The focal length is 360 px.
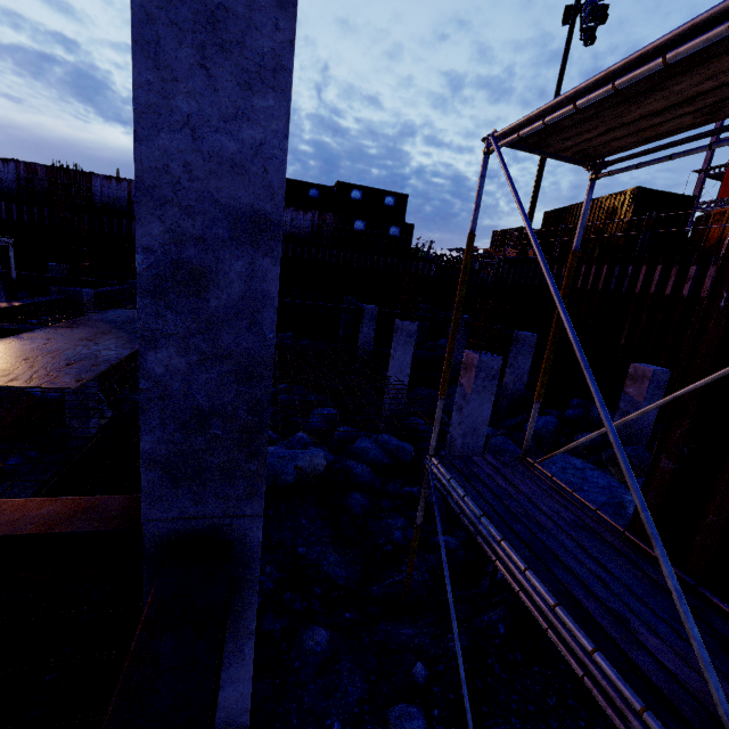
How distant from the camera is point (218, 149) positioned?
1544 millimetres

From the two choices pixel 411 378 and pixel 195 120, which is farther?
pixel 411 378

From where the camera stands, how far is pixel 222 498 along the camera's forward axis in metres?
1.96

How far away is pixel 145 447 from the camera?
5.87ft

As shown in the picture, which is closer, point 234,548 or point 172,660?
point 172,660

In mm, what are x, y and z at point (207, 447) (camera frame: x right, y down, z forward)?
(-801, 423, 1865)

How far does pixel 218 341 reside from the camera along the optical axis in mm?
1744

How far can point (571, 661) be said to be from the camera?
2.61 meters

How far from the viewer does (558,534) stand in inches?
146

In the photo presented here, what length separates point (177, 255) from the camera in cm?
161

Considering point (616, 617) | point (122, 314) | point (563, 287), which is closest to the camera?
point (616, 617)

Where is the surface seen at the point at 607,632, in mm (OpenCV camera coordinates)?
(1783, 1966, 2672)

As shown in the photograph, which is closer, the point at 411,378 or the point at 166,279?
the point at 166,279

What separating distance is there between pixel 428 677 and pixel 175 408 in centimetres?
451

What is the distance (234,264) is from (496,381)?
24.4 feet

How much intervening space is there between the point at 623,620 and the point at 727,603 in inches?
49.2

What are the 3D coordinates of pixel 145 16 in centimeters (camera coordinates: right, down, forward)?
(-83, -132, 138)

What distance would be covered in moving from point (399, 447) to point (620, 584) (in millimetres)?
8260

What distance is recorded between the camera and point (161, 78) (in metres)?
1.44

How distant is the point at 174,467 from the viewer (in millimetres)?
1852

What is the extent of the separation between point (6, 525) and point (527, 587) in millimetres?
3608

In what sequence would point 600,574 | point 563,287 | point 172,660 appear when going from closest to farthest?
point 172,660
point 600,574
point 563,287

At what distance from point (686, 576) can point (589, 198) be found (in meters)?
4.16
